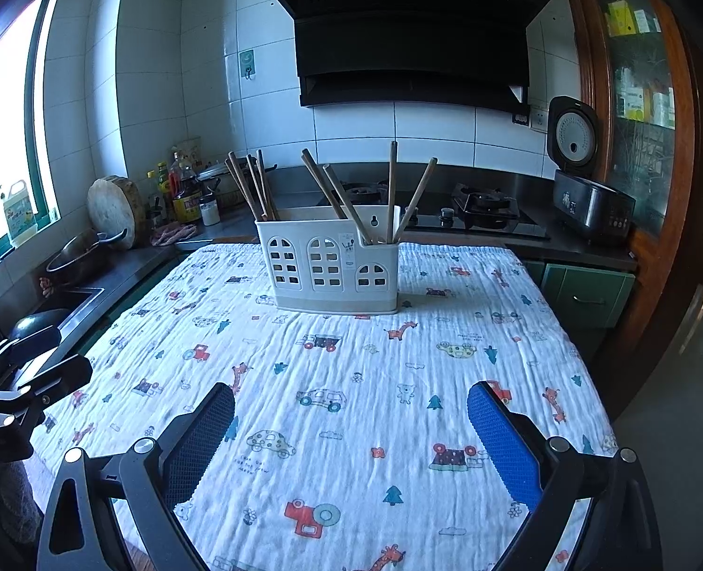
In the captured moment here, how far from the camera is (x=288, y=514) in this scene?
17.9 cm

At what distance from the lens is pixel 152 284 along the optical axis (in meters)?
0.747

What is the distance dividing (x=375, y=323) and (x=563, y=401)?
0.269 meters

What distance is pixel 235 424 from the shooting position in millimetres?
260

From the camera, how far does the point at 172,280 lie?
56.6cm

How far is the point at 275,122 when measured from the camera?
1082 millimetres

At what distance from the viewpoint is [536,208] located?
38.73 inches

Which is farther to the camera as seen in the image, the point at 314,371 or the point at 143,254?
the point at 143,254

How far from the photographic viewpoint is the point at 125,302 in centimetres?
63.8

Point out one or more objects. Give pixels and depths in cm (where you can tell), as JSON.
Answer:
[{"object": "white tablecloth", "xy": [373, 370], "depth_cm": 32.1}, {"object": "rice cooker", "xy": [585, 190], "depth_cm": 66.1}, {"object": "stove", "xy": [482, 209], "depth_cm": 86.6}, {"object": "sink", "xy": [63, 302]}, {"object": "white plastic utensil holder", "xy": [332, 270], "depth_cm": 39.0}]

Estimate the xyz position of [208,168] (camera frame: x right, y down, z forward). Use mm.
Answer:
(-597, -505, 1048)

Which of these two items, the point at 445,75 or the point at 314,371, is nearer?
the point at 314,371

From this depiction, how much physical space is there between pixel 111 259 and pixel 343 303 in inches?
37.50

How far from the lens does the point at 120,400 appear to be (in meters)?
0.273

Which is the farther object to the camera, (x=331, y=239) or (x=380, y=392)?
(x=331, y=239)

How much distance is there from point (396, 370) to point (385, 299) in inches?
4.65

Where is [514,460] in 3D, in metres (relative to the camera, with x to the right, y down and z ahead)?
(0.049, 0.051, 0.065)

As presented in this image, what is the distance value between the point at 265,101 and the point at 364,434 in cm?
128.7
